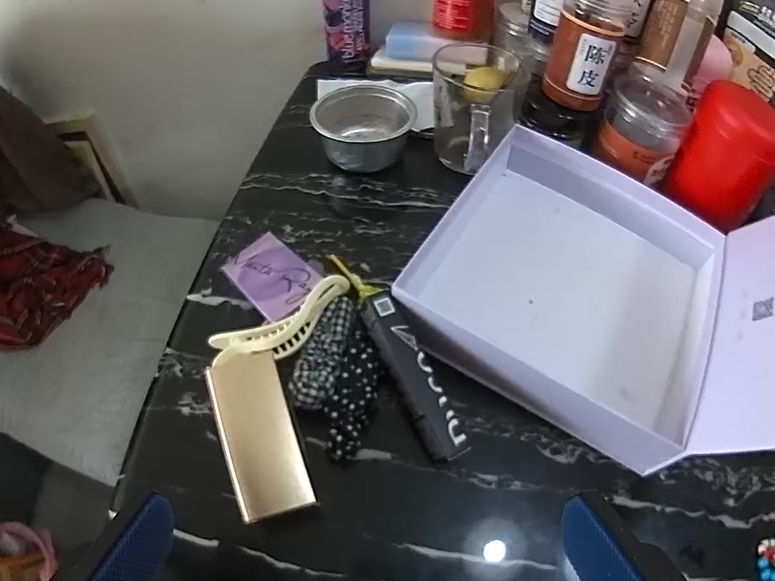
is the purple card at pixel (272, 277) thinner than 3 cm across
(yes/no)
No.

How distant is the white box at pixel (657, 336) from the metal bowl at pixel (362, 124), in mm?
351

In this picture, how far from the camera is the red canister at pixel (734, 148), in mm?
291

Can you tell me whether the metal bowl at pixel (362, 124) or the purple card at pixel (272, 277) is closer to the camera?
purple card

